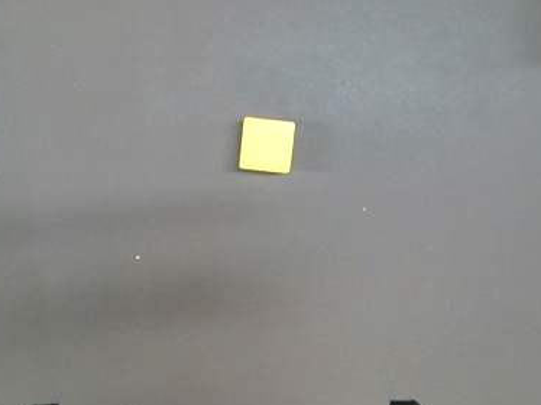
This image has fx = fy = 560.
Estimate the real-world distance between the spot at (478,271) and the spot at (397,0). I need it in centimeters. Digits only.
29.4
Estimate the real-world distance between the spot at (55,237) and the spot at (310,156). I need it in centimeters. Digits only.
28.5
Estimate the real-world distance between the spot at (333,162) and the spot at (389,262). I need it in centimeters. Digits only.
12.3
